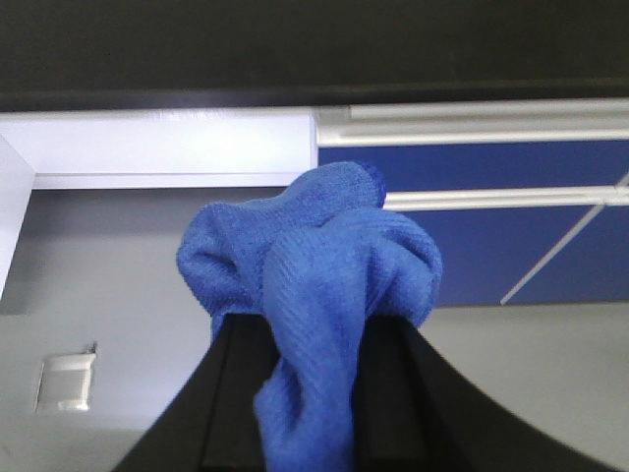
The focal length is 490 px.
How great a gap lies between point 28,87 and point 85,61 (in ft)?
0.18

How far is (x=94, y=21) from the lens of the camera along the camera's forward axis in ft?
1.64

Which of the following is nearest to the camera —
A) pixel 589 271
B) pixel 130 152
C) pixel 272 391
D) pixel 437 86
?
pixel 272 391

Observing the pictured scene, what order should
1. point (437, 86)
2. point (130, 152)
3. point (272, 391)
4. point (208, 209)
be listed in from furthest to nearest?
point (130, 152) → point (437, 86) → point (208, 209) → point (272, 391)

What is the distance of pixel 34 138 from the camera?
1.13 m

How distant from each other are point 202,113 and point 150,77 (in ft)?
0.19

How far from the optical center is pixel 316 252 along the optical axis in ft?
0.33

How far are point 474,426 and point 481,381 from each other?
112.9cm

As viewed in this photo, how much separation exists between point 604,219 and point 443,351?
0.49m

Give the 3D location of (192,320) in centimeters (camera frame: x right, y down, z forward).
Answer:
(-29.1, 24.0, 116.2)

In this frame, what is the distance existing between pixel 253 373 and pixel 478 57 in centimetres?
46.3

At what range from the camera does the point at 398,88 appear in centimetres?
46.2

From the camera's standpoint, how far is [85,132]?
1.11 metres

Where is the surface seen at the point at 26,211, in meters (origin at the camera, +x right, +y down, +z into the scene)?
(-0.769, -0.021, 1.309)

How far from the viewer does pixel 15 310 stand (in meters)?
1.17

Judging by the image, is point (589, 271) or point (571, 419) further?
point (571, 419)

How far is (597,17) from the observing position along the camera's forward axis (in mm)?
507

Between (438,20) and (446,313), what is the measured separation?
80.4 centimetres

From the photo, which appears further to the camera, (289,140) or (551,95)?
(289,140)

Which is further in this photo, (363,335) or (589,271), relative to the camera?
(589,271)

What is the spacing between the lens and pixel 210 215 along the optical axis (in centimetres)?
12.0

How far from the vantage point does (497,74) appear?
1.530 feet

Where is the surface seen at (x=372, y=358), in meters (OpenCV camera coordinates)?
(0.012, 0.028, 0.097)
